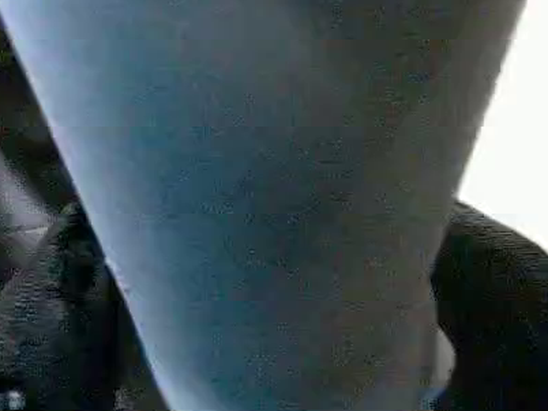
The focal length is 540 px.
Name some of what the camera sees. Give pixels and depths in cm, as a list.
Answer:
- leg (262, 90): 4.1 cm

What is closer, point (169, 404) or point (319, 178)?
point (319, 178)

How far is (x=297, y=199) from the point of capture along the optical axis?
4.8cm

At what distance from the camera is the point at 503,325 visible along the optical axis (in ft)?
0.24

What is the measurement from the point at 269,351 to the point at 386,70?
0.04 metres

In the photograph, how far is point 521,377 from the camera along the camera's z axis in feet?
0.23

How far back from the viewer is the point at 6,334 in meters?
0.06

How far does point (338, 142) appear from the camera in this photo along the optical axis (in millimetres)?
45

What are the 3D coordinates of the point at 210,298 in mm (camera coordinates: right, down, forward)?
(-7, 10, 57)

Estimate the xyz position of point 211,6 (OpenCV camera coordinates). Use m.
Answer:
(-0.004, -0.014, 0.037)

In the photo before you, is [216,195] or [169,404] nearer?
[216,195]

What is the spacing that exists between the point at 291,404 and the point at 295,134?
40 millimetres

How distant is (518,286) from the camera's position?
0.245 feet

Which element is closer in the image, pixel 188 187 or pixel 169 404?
pixel 188 187

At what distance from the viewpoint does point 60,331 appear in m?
0.06

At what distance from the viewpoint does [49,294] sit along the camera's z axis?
0.07 meters
